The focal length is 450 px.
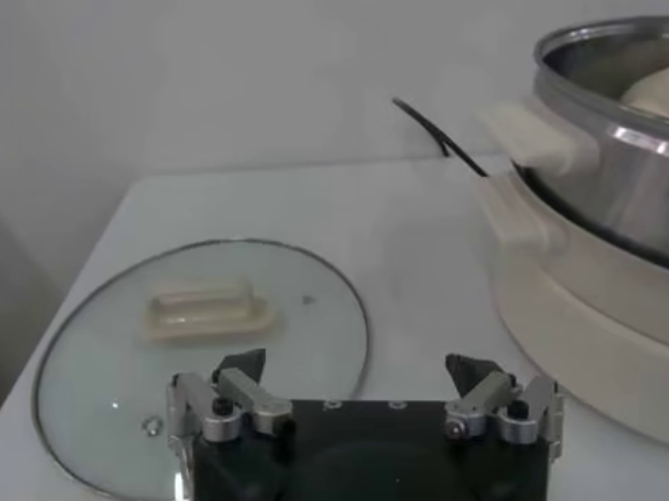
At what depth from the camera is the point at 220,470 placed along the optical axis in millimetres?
131

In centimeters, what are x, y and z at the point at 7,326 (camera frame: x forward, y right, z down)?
(78.0, -57.7, 13.3)

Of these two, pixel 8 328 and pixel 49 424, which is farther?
pixel 8 328

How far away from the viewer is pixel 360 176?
641 mm

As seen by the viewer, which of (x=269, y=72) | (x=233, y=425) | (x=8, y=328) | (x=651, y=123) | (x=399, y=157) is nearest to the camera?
(x=233, y=425)

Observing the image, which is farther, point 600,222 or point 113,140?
point 113,140

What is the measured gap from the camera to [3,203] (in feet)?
2.112

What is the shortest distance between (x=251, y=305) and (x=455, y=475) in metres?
0.274

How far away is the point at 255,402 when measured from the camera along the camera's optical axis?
0.509 feet

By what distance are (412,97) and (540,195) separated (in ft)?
1.152

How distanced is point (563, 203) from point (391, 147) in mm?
387

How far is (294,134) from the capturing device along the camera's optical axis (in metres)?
0.633

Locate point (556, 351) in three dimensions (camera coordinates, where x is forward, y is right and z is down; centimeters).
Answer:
(34.8, 17.3, 7.9)

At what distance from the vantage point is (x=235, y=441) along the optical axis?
14.4 centimetres

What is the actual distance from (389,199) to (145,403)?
14.86 inches

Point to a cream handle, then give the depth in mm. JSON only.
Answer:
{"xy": [206, 308], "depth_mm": 377}

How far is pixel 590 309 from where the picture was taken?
312 mm

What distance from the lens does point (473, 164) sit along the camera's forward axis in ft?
1.760
